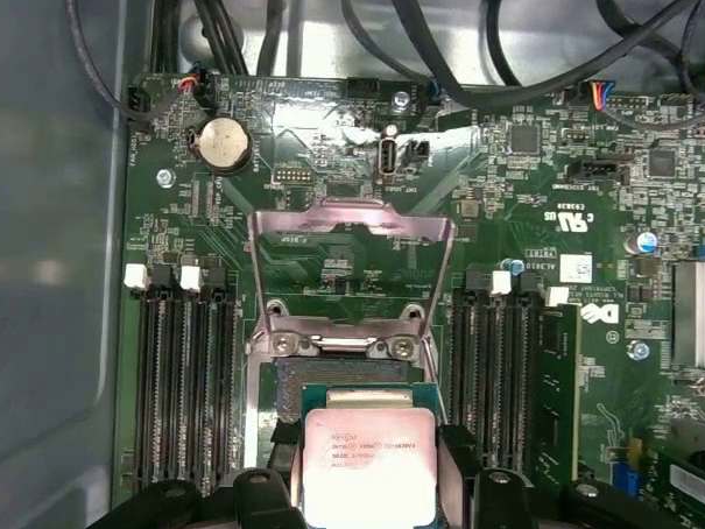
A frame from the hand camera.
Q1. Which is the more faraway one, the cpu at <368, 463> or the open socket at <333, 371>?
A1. open socket

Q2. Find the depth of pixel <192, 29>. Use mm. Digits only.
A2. 205

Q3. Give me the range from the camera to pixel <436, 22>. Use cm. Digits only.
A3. 20.7

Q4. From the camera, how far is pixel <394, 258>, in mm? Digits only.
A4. 189

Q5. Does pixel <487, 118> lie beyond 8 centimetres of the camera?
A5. yes

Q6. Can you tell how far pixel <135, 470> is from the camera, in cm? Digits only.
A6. 18.1

